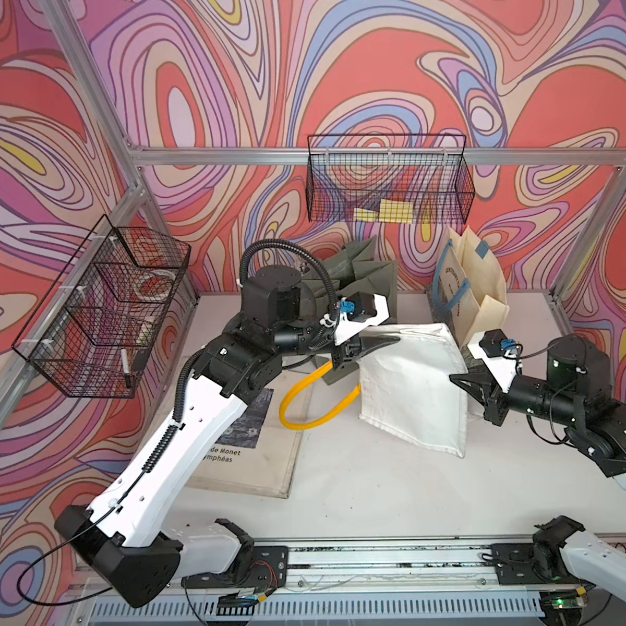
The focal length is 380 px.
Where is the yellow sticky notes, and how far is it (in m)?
(387, 208), 0.927 m
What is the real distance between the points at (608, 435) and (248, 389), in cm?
43.3
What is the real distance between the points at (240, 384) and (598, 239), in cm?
108.2
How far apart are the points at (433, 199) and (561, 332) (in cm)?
56.2
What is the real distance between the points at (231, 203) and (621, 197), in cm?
101.2
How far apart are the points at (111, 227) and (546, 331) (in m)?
1.208
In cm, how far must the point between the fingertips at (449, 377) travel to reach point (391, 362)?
11.2
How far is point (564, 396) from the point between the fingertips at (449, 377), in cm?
18.9
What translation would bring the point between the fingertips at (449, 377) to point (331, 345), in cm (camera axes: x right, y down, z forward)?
-19.4, -6.0, -12.4
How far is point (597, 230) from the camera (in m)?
1.051
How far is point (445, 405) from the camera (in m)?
0.684
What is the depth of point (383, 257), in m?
1.179
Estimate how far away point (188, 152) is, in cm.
90.9
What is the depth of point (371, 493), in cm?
86.0
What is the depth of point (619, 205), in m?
0.985
